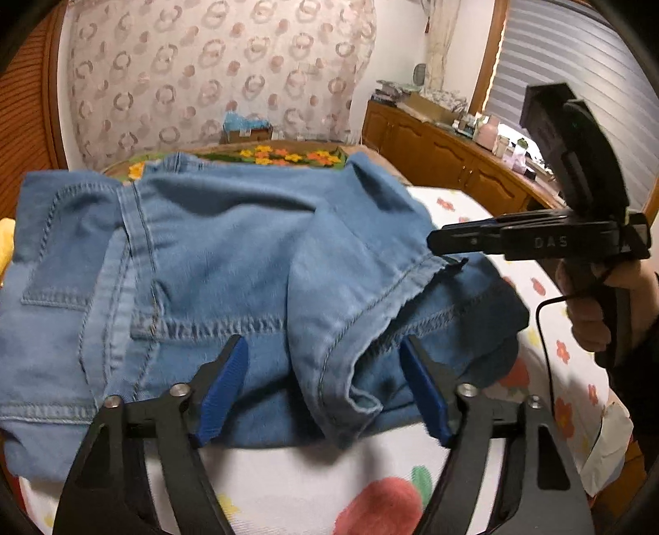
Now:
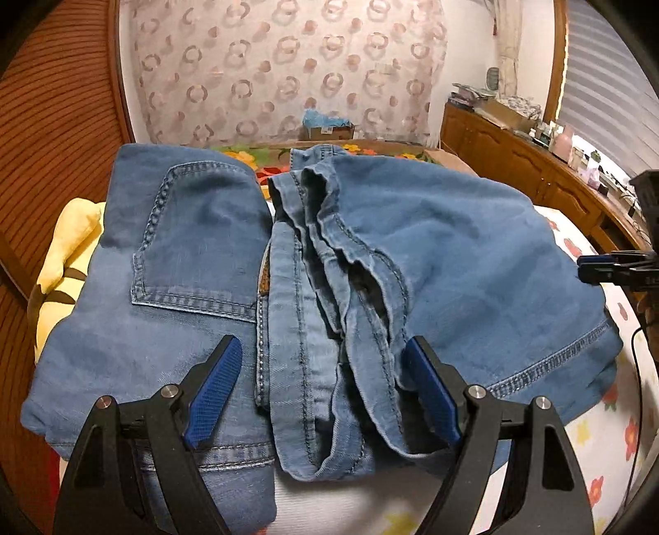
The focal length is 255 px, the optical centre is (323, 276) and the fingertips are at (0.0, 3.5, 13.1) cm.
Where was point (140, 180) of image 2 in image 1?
[36, 204]
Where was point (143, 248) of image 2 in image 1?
[39, 261]
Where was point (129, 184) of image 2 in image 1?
[29, 208]
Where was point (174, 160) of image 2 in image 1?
[59, 184]
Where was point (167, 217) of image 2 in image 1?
[54, 233]
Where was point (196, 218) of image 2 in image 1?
[73, 232]
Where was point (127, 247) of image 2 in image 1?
[29, 261]
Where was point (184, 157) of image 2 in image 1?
[66, 182]
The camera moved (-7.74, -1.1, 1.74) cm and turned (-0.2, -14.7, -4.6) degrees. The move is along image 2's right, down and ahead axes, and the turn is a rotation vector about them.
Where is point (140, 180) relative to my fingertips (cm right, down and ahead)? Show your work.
Same point in image 1: (36, 204)
Lens distortion: too large to triangulate
Depth by eye: about 15.1 cm
Right of the camera: about -14.3 cm
Down from the camera: about -7.6 cm
Offset = (right, down, depth) - fingertips = (-14.3, -7.6, 15.1) - (0.0, 3.5, 13.1) = (-14.3, -11.1, 2.0) cm
Is that point where the fingertips would close? no
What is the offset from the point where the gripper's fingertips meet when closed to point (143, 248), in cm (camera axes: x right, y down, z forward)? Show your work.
Same point in image 1: (39, 261)
Lens distortion: too large to triangulate
Depth by eye: about 15.1 cm
Right of the camera: about -13.0 cm
Down from the camera: about -2.1 cm
Offset = (right, down, depth) - fingertips = (-13.0, -2.1, 15.1) - (0.0, 3.5, 13.1) = (-13.0, -5.6, 2.0) cm
Is that point where the fingertips would close? no
